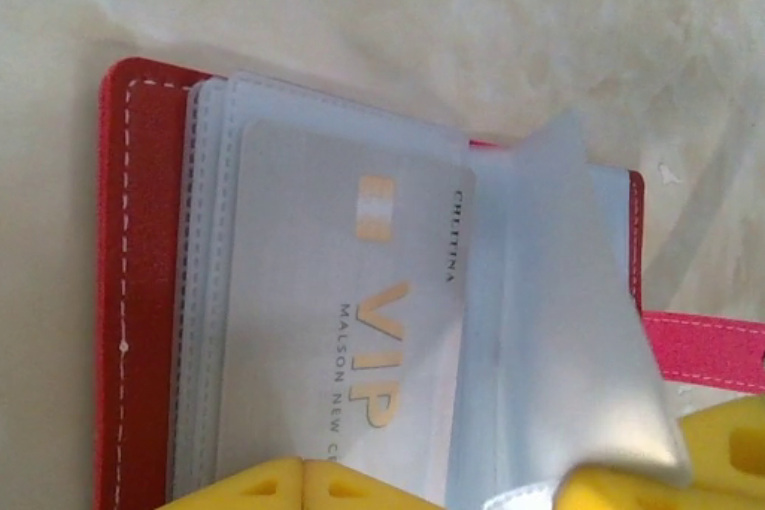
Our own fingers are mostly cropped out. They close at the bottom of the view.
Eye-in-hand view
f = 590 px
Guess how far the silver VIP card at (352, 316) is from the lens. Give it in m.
Depth: 0.098 meters.
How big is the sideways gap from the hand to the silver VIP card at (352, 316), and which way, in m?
Just about 0.008 meters right.
